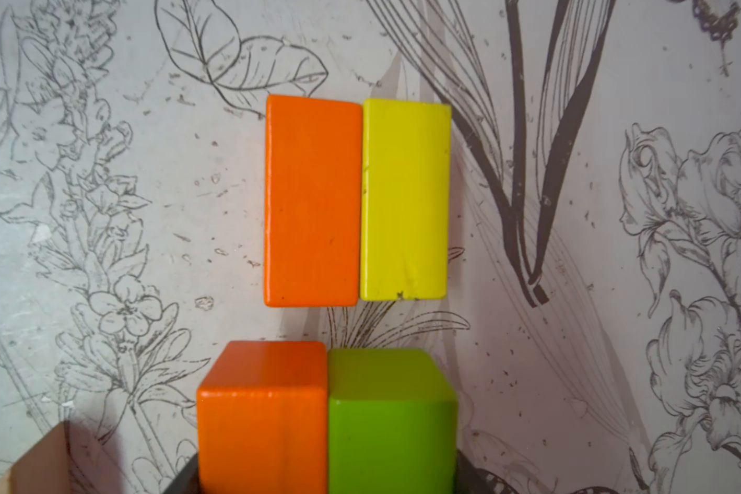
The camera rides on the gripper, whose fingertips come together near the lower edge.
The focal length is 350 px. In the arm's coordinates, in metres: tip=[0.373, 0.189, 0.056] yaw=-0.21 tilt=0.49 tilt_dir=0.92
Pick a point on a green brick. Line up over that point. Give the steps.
Green brick: at (392, 469)
Where the gripper would land: (328, 472)
Gap right in the picture ≈ 0.010 m
Gap up in the picture ≈ 0.008 m
Picture right, in the arm's axes = (cos(yaw), sin(yaw)) = (cos(-0.21), sin(-0.21)) = (0.978, -0.208)
Picture up, in the arm's axes = (-sin(yaw), cos(yaw)) = (0.208, 0.978)
Move = gap right · picture right + gap up · picture up = 0.010 · (0.978, -0.208) + 0.008 · (0.208, 0.978) = (0.011, 0.006) m
Target = tip + move = (0.373, 0.189) + (0.011, 0.006) = (0.384, 0.195) m
Length of the move = √(0.011² + 0.006²) = 0.013 m
Lined up to begin with (within 0.02 m)? 0.013 < 0.02, so yes
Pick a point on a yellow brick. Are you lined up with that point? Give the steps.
Yellow brick: at (404, 198)
Where the gripper would land: (328, 472)
Gap right in the picture ≈ 0.028 m
Gap up in the picture ≈ 0.071 m
Picture right, in the arm's axes = (cos(yaw), sin(yaw)) = (cos(-0.21), sin(-0.21)) = (0.978, -0.208)
Picture up, in the arm's axes = (-sin(yaw), cos(yaw)) = (0.208, 0.978)
Move = gap right · picture right + gap up · picture up = 0.028 · (0.978, -0.208) + 0.071 · (0.208, 0.978) = (0.042, 0.064) m
Target = tip + move = (0.373, 0.189) + (0.042, 0.064) = (0.415, 0.253) m
Length of the move = √(0.042² + 0.064²) = 0.077 m
Lined up (within 0.02 m)? 0.077 ≥ 0.02, so no
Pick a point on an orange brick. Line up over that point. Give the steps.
Orange brick: at (310, 201)
Where the gripper would land: (328, 472)
Gap right in the picture ≈ -0.003 m
Gap up in the picture ≈ 0.070 m
Picture right, in the arm's axes = (cos(yaw), sin(yaw)) = (cos(-0.21), sin(-0.21)) = (0.978, -0.208)
Picture up, in the arm's axes = (-sin(yaw), cos(yaw)) = (0.208, 0.978)
Move = gap right · picture right + gap up · picture up = -0.003 · (0.978, -0.208) + 0.070 · (0.208, 0.978) = (0.012, 0.069) m
Target = tip + move = (0.373, 0.189) + (0.012, 0.069) = (0.385, 0.258) m
Length of the move = √(0.012² + 0.069²) = 0.070 m
Lined up to begin with (within 0.02 m)? 0.070 ≥ 0.02, so no
